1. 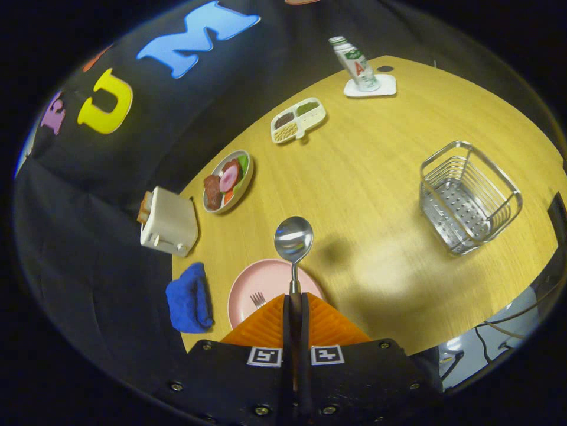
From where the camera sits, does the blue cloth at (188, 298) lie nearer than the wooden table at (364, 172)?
No
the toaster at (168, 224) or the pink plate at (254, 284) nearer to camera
The closer one is the pink plate.
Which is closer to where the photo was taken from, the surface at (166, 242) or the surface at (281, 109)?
Should be the surface at (166, 242).
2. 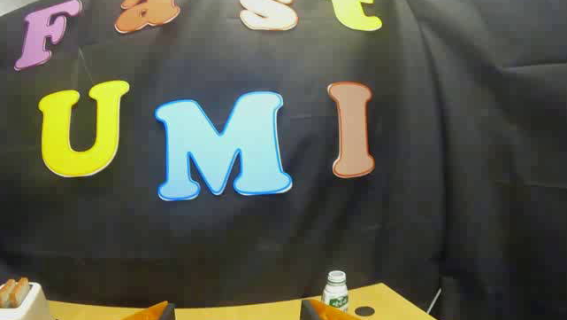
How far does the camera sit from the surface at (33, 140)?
Roughly 65.8cm.
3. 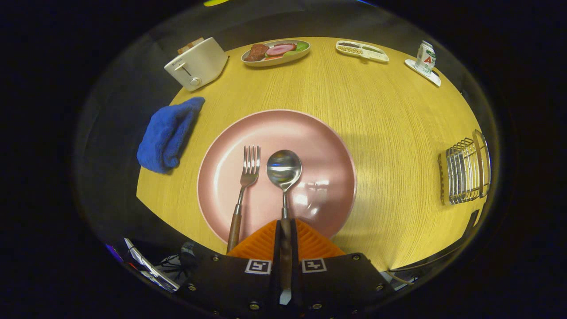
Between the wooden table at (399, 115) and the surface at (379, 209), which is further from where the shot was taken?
It's the wooden table at (399, 115).
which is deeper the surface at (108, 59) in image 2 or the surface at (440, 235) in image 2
The surface at (440, 235) in image 2 is the more distant one.
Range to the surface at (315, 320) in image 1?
9.7cm, roughly.
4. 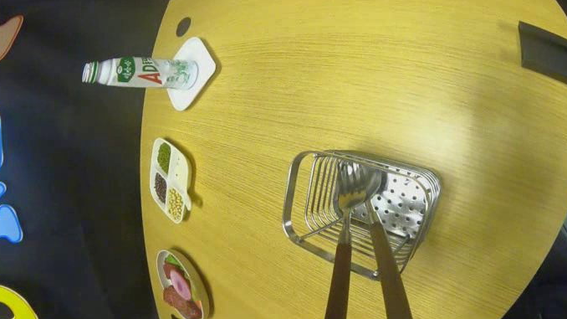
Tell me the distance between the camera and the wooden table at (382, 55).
Close to 24.2cm.
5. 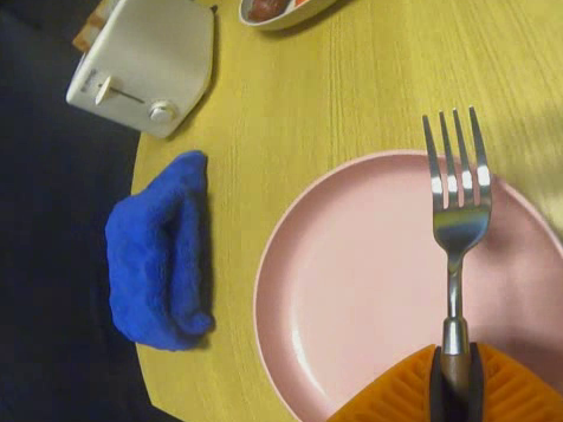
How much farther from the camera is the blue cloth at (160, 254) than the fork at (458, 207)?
The gap is 17.6cm.
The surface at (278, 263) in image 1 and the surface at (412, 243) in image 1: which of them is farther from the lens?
My answer is the surface at (278, 263) in image 1.
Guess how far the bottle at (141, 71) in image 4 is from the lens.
Looks like 40.5cm.
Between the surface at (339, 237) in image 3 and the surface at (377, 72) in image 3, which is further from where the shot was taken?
the surface at (377, 72) in image 3
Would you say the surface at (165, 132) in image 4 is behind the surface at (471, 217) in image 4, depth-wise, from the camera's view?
Yes
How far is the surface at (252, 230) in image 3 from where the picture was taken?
Estimated at 15.2cm.
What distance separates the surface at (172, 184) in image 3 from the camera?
Looks like 20.4cm.
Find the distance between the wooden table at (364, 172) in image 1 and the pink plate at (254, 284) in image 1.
Just about 27.9cm.
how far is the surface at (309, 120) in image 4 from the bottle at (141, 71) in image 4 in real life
About 31.3cm, straight-line.
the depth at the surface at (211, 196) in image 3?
16.8cm or so.
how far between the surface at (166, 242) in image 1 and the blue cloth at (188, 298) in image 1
It's about 19.3cm.
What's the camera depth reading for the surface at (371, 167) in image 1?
27.9cm, roughly.
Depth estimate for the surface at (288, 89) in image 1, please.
Around 56.7cm.
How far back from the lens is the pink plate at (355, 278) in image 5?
Its depth is about 21.0cm.
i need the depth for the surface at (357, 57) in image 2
Roughly 98.2cm.
